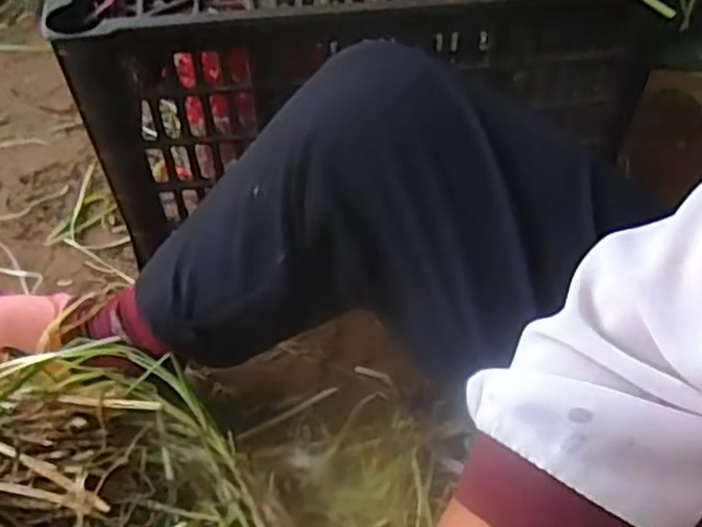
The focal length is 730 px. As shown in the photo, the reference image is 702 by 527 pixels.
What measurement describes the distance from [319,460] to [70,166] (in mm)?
486

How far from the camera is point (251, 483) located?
59.1 cm

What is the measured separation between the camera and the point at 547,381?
0.255 metres

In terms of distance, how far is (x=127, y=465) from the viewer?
0.599 meters

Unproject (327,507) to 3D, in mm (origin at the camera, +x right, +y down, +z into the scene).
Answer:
(-15, 198, 587)

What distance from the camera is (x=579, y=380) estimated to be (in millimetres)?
250

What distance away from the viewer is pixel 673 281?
0.237 meters

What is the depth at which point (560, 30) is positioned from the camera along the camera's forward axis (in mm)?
603

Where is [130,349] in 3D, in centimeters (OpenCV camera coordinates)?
(-17.3, 7.0, 60.4)

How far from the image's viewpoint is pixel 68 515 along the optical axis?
0.561 meters

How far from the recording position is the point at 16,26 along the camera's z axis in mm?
1075

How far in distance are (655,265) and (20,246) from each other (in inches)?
27.73

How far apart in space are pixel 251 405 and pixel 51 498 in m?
0.177

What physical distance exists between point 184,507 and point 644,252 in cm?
46.1

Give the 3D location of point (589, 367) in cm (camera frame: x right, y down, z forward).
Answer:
(8.6, 3.8, 25.1)

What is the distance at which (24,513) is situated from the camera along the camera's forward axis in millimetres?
557
